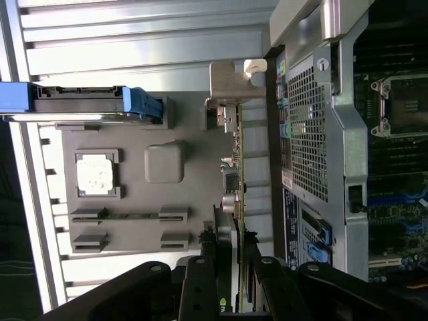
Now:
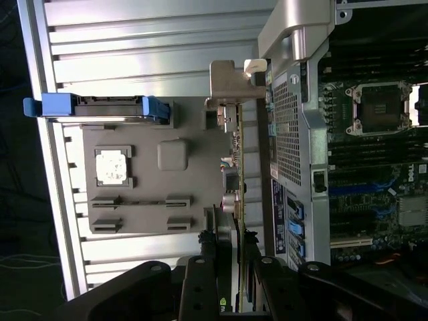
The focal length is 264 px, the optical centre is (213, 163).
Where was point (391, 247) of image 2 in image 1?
[422, 267]
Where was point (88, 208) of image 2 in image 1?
[69, 223]
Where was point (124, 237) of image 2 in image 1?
[112, 255]
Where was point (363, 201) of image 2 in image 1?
[389, 214]
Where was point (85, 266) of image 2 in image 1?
[66, 288]
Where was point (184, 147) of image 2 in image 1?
[179, 152]
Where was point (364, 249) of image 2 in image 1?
[391, 269]
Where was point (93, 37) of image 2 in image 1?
[73, 21]
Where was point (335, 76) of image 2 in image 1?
[359, 67]
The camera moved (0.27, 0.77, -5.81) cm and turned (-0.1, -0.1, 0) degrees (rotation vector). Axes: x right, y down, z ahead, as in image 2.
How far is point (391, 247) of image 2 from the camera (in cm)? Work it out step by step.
Same point in image 1: (422, 267)
Lens distortion: small
Corrected for the turn = (422, 267) rotated by (0.1, 0.1, 0) degrees = (423, 267)
Parallax in x = 423 - 391 = 32 px
Pixels from centre = 423 - 213 = 210 px
Depth = (focal length × move right - pixels from centre × move ahead) / parallax = (264 × 0.27 - 210 × (-5.81)) / 32 = (71.28 - (-1220.1)) / 32 = 1291.38 / 32 = 40.4 cm
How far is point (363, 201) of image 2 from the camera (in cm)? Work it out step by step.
Same point in image 1: (389, 214)
Lens distortion: small
Corrected for the turn = (389, 214) rotated by (0.1, 0.1, 0) degrees = (390, 214)
Parallax in x = 390 - 363 = 27 px
Pixels from centre = 390 - 213 = 177 px
Depth = (focal length × move right - pixels from centre × move ahead) / parallax = (264 × 0.27 - 177 × (-5.81)) / 27 = (71.28 - (-1028.37)) / 27 = 1099.65 / 27 = 40.7 cm
